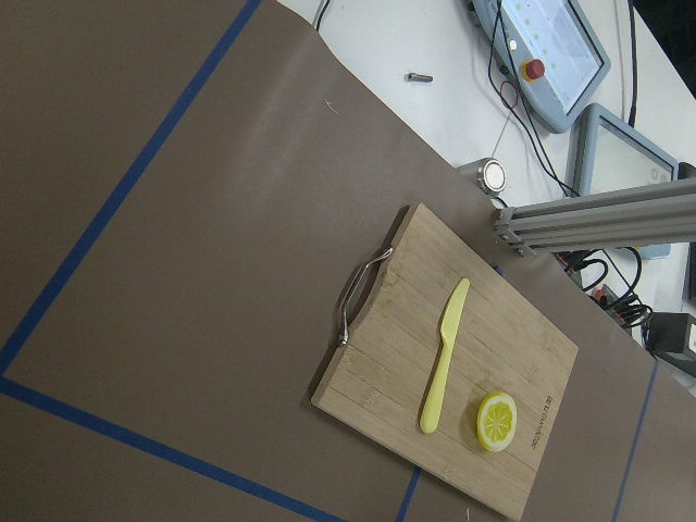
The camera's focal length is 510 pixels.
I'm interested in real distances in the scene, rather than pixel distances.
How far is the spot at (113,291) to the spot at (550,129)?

73.7 centimetres

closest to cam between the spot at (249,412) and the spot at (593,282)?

The spot at (249,412)

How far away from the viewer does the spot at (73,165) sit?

38.3 centimetres

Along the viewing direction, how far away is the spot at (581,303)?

71.8 centimetres

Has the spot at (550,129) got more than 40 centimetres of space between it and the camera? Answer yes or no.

Yes

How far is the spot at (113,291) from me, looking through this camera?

39.4 centimetres

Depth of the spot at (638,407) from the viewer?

78.7 centimetres

